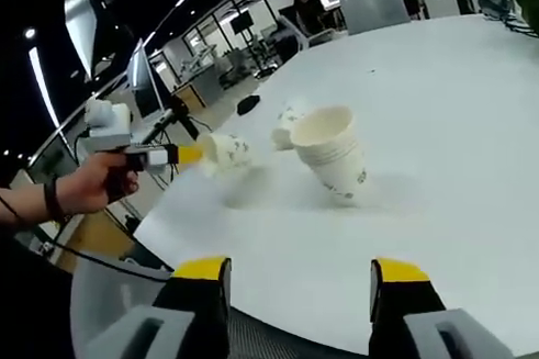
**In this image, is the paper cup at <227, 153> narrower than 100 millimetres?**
yes

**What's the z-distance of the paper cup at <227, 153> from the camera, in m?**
~0.347 metres

